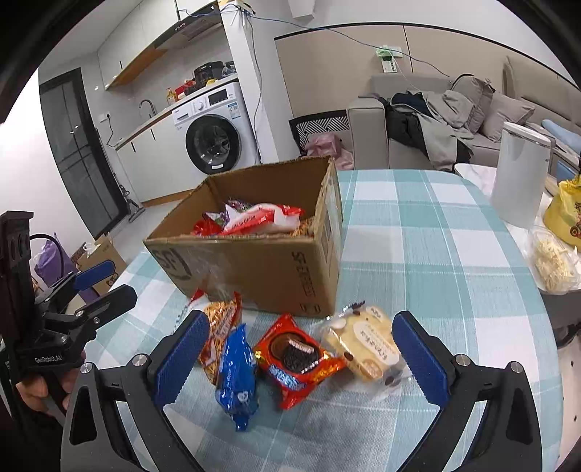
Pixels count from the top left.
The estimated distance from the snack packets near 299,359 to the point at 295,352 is 0.8 centimeters.
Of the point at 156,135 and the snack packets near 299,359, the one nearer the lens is the snack packets near 299,359.
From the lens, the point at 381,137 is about 105.4 centimeters away.
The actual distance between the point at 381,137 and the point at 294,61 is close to 119.6 centimeters.
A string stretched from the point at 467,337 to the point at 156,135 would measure 244.1 centimeters.
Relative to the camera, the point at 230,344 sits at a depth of 15.6 centimeters.
